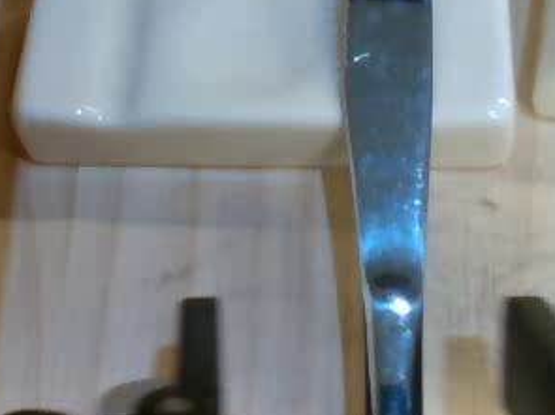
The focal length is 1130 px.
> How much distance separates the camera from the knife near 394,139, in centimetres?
23 centimeters.
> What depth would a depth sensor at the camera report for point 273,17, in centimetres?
24 centimeters.
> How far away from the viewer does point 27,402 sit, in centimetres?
24 centimeters.
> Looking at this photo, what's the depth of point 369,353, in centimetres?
23 centimeters.
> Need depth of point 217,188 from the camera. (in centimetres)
26 centimeters.
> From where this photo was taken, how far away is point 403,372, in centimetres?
23 centimeters.
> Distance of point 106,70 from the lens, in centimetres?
24 centimeters.
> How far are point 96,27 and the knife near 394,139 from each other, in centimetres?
7 centimeters.
